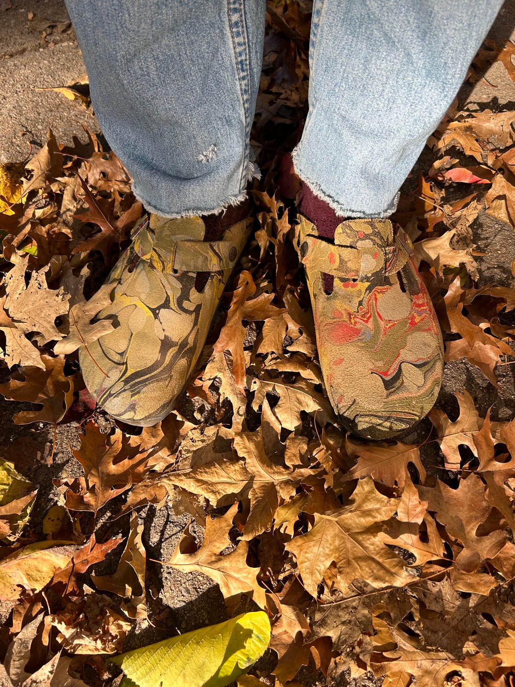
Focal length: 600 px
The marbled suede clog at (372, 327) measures 3.9 inches across.
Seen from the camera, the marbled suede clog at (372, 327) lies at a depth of 19.4 inches.
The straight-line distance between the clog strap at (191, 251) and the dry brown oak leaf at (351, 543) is 10.2 inches.
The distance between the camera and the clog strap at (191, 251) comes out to 19.3 inches.
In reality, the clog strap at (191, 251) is 1.0 inches wide.
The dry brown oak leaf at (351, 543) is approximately 3.5 inches in width.
